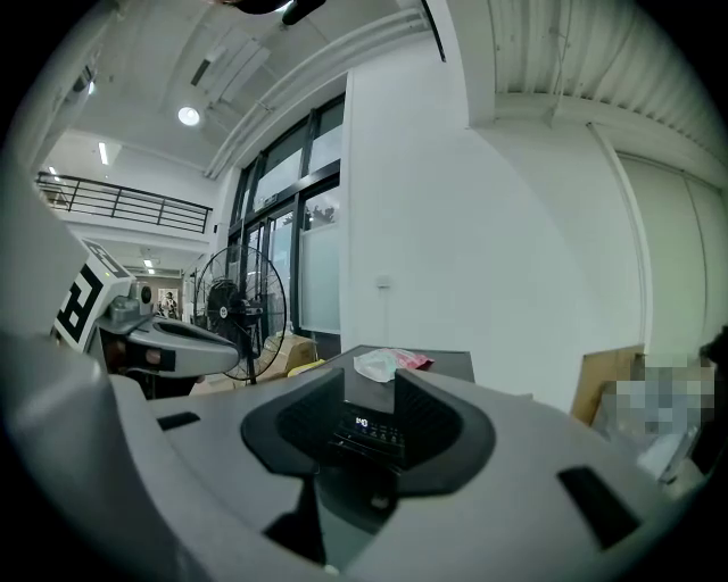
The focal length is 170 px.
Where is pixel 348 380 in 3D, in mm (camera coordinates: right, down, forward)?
(-67, 320, 545)

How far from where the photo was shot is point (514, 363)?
2.573 ft

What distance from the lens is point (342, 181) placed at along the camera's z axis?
1.423m

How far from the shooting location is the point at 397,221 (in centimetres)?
116.9

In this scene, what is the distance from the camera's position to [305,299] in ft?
6.648

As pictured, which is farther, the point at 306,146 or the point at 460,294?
the point at 306,146

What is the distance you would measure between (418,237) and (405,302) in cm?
45.2

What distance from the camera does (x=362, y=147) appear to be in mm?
1338

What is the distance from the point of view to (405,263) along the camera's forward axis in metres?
1.138

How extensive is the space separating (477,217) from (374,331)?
1.036 meters

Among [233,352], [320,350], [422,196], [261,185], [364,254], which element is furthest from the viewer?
[261,185]

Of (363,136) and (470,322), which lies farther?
(363,136)

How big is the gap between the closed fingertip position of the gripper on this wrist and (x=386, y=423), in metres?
0.377

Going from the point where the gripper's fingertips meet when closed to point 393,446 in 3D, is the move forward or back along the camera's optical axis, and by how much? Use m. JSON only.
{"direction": "forward", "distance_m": 0.227}

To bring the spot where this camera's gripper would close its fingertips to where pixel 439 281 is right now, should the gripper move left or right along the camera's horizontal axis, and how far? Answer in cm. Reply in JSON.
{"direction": "right", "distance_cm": 45.6}

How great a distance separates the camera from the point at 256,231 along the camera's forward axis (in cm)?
271.5

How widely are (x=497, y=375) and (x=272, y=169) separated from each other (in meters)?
4.415

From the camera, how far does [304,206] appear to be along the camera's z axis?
2.134 meters

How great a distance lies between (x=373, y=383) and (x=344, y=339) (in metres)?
0.846

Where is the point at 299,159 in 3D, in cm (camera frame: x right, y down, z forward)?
(-112.9, -211.5, 232.6)

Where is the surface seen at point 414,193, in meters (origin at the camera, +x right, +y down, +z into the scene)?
(0.331, -0.669, 1.107)

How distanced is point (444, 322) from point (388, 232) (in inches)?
28.61

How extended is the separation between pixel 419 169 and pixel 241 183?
15.054 feet

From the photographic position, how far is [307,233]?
2072 mm

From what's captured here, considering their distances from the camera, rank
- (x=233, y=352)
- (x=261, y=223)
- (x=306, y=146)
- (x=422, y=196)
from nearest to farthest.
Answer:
(x=233, y=352) < (x=422, y=196) < (x=306, y=146) < (x=261, y=223)

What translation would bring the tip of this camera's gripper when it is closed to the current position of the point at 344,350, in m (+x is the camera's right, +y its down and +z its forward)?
(-0.187, 0.457, 1.220)

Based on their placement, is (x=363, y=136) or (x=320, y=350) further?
(x=320, y=350)
